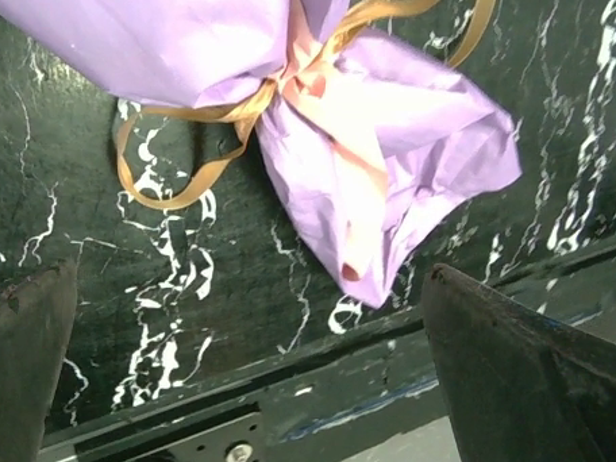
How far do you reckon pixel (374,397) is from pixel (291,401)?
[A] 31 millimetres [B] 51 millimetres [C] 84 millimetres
C
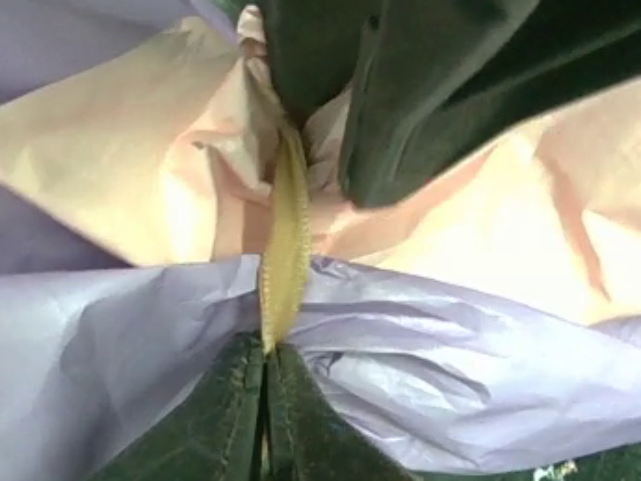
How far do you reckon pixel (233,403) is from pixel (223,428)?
9 millimetres
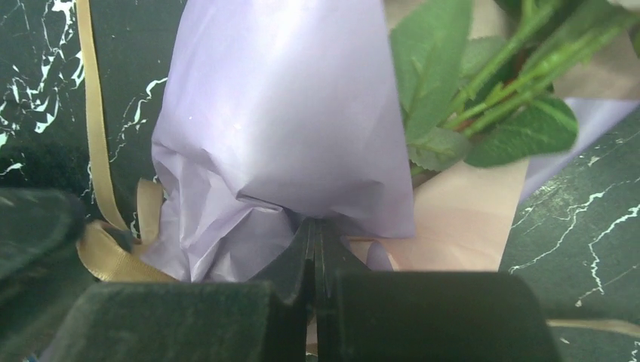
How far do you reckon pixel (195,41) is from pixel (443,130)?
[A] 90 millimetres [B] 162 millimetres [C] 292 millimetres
A
